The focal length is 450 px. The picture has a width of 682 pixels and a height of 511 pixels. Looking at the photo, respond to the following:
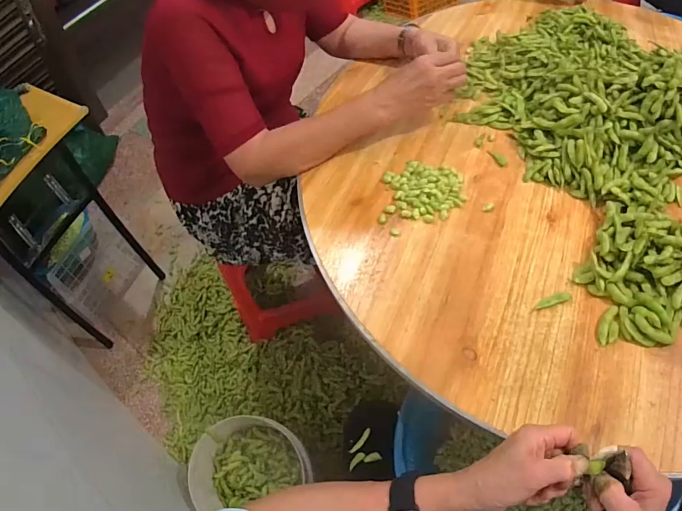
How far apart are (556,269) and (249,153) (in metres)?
0.484

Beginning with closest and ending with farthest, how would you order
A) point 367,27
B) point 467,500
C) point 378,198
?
point 467,500, point 378,198, point 367,27

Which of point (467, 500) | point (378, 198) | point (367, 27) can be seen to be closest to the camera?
point (467, 500)

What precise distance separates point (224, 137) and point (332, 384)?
711 millimetres

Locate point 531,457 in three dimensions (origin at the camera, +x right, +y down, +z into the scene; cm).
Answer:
(14.9, 16.8, 31.3)

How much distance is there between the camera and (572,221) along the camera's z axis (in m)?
0.528

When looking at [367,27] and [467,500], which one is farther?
[367,27]

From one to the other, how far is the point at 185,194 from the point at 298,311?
590 mm

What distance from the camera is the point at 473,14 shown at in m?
0.924

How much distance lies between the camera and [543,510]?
0.483 meters

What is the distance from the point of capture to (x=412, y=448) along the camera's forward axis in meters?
0.558

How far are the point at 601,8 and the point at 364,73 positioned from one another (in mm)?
698

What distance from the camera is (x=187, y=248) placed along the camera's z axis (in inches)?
69.36

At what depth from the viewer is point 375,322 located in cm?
51.5

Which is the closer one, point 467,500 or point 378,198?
point 467,500

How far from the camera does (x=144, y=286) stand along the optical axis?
1.679m

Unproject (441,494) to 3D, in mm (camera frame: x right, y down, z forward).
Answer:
(76, 204, 332)

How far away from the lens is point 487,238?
0.543 m

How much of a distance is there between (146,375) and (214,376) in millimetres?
338

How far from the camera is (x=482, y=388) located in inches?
17.18

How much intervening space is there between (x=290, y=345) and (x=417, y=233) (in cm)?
79.4

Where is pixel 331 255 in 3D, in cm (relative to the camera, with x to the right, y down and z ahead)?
(-1.3, -0.1, 58.8)
